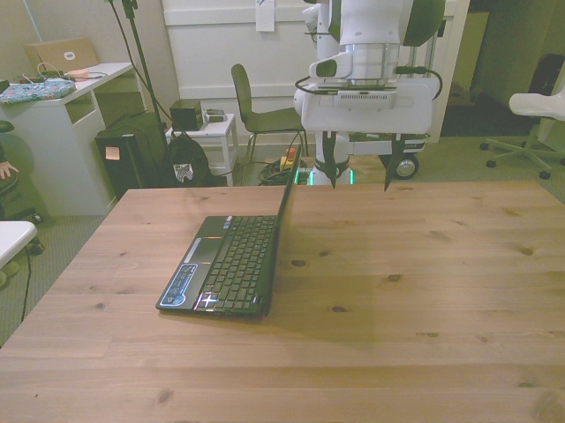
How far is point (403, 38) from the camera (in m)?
0.560
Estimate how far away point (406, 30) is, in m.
0.546
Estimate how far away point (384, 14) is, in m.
0.460
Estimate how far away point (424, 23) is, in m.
0.534
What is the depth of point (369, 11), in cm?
45.9
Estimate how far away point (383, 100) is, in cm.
52.3
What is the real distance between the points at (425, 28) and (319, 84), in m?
0.192
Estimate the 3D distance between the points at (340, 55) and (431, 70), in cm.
13.3
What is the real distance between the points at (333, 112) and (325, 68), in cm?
6.7
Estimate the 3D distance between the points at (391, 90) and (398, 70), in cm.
3.0
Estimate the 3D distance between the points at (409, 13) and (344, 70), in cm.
14.6
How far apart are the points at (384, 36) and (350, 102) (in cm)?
10.1
